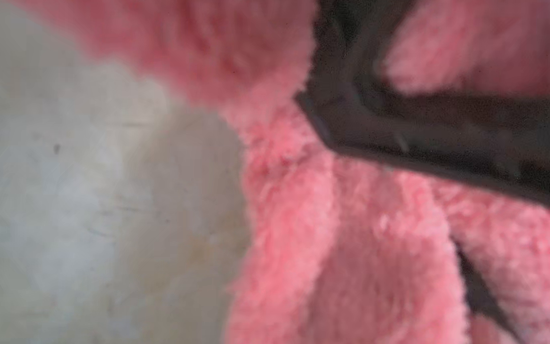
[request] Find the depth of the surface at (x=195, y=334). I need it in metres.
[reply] I'd estimate 0.091 m.
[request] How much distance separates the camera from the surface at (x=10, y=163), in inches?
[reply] Somewhere near 3.3 in.
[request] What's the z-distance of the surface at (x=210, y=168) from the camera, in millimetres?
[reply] Close to 90 mm.
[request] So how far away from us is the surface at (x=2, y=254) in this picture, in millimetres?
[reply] It's 85 mm away.
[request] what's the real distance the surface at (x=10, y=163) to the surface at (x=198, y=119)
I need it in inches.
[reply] Roughly 1.5 in.
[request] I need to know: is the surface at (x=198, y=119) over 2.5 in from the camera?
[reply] Yes.
